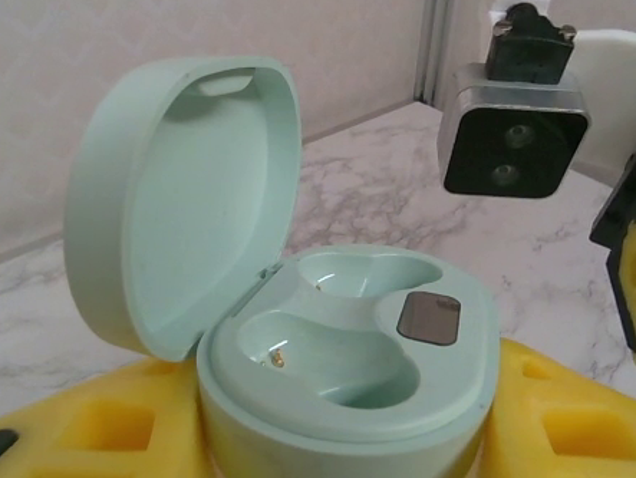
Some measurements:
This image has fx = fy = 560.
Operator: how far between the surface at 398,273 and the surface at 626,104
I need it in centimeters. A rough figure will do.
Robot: 12 centimeters.
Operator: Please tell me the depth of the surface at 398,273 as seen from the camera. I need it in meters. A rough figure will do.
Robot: 0.10 meters.
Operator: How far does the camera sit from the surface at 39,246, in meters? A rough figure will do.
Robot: 0.60 meters.
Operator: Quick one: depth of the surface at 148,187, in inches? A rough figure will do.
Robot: 3 inches.
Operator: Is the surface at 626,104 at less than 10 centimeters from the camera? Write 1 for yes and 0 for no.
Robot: 0
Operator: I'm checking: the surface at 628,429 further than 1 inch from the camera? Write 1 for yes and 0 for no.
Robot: 1
